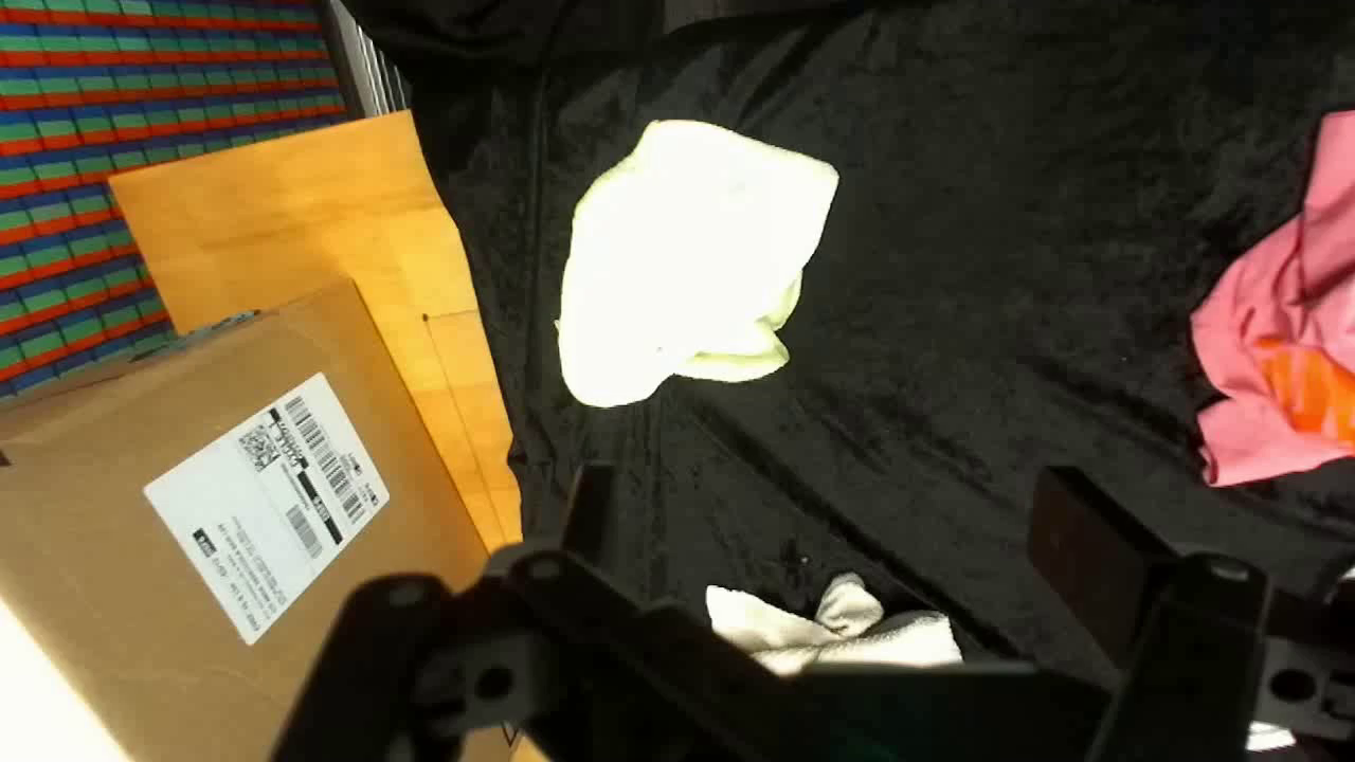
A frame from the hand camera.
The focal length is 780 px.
> Width of the white cloth near (x=703, y=215) please. Tell me briefly.
The white cloth near (x=703, y=215) measures 149 mm across.
> In terms of depth, which comes first from the camera: the cardboard box near (x=191, y=691) or the pink cloth near (x=1272, y=324)? Answer in a sentence.
Between the cardboard box near (x=191, y=691) and the pink cloth near (x=1272, y=324), the one closer to the camera is the cardboard box.
